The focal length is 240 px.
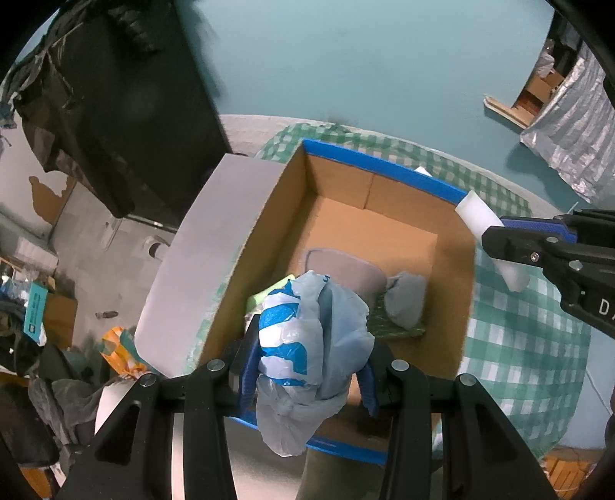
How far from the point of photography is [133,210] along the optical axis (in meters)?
0.817

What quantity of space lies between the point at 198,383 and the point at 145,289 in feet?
4.327

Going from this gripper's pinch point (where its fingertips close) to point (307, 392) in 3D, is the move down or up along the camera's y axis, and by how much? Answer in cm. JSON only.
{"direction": "down", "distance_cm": 1.8}

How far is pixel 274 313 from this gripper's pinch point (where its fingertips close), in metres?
0.045

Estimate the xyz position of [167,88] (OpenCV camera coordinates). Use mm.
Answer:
(-458, -560, 519)

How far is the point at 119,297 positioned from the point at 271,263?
1318 mm

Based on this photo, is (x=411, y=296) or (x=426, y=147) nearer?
(x=411, y=296)

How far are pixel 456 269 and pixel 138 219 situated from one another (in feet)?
5.128

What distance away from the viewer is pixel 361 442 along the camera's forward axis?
18.3 centimetres

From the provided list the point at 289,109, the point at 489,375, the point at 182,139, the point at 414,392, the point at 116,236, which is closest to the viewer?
the point at 414,392

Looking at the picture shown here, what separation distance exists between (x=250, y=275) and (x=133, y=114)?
0.661m

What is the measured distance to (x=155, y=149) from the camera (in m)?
0.605

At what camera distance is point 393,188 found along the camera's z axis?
0.281 m

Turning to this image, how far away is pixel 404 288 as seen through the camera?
0.267 metres

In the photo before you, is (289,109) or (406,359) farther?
(289,109)

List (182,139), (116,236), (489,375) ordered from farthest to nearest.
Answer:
(116,236) > (182,139) > (489,375)

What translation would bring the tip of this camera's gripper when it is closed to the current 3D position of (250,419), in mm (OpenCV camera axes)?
(-49, 106, 38)

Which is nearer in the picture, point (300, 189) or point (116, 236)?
point (300, 189)

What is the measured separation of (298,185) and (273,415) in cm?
28.2

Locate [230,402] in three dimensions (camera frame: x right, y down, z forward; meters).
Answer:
(-0.025, 0.048, 0.065)

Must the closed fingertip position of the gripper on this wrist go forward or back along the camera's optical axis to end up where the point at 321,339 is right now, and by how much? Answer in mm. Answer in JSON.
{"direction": "back", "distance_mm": 45}

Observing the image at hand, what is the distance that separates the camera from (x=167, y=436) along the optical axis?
51 millimetres

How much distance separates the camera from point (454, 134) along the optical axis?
25.70 inches

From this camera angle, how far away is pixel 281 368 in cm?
8.1

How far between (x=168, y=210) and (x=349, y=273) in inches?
32.59

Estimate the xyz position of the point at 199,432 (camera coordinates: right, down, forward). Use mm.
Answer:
(-29, 47, 46)

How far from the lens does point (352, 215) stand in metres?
0.349
